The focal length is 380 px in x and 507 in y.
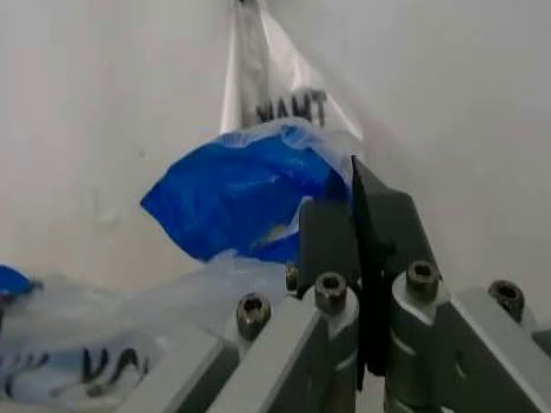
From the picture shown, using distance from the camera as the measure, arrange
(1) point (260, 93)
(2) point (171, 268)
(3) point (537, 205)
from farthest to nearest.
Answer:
1. (2) point (171, 268)
2. (1) point (260, 93)
3. (3) point (537, 205)

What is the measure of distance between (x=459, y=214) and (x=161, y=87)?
17.58 inches

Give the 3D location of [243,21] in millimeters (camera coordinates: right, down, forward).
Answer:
(-42, -182, 496)

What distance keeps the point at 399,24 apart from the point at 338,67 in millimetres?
84

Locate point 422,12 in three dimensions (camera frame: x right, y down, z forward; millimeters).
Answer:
(172, -172, 427)

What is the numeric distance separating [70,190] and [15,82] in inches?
7.18

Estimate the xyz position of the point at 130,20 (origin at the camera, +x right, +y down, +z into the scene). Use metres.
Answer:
(-0.224, -0.216, 0.598)

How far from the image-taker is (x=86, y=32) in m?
0.635

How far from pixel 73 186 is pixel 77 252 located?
0.302 ft

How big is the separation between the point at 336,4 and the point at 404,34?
9.1 cm

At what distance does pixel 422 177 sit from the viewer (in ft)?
1.494

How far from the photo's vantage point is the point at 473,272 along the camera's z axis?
44.6cm

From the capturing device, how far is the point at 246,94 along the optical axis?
498mm

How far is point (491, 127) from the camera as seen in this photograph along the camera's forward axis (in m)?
0.415

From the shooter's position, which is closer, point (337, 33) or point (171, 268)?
point (337, 33)

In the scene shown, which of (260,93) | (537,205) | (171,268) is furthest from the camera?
(171,268)

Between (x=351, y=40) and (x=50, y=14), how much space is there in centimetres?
52.0

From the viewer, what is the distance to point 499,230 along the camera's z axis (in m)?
0.428

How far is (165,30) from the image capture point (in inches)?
22.63

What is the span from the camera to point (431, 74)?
1.422 ft

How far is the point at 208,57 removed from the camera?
551 mm

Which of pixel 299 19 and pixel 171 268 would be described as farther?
pixel 171 268

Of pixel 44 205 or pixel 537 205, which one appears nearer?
pixel 537 205
